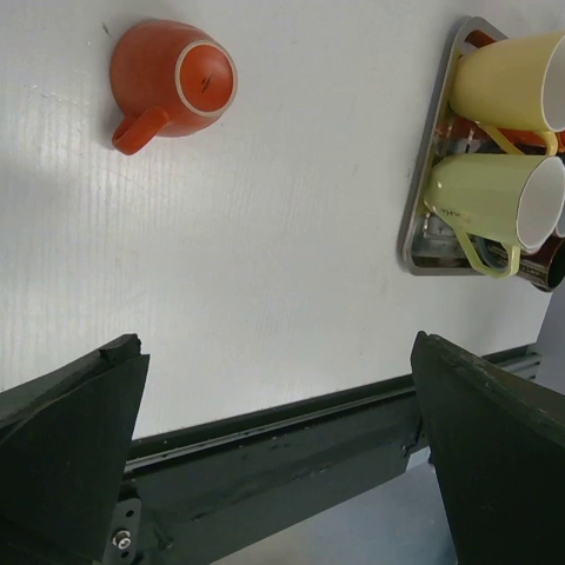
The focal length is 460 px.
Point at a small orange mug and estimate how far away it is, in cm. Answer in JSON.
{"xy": [172, 77], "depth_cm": 23.0}
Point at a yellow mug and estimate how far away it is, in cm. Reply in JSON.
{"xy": [523, 82], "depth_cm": 38.5}
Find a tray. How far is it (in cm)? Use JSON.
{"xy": [429, 246], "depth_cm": 51.4}
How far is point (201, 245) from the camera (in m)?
0.332
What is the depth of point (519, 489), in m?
0.082
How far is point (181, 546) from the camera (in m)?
0.415
